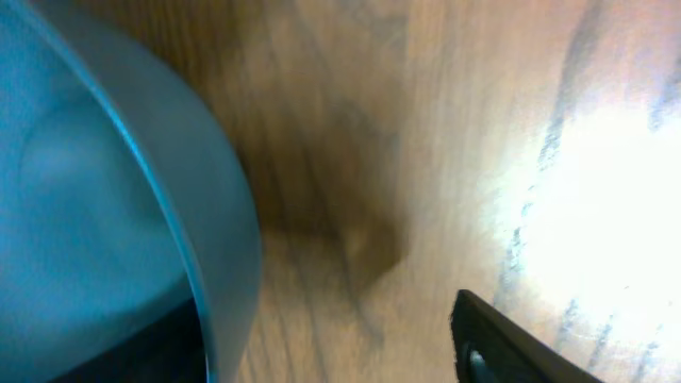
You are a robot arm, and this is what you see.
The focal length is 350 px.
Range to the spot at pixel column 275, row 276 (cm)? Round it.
13 cm

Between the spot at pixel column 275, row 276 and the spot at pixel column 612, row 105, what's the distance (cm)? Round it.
12 cm

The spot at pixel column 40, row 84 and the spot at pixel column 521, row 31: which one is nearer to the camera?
The spot at pixel column 521, row 31

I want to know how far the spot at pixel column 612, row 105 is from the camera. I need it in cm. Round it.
10 cm

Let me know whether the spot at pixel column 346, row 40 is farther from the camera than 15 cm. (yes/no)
No

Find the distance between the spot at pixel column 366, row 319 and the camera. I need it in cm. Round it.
13 cm

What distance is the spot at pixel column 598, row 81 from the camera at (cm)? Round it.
10 cm

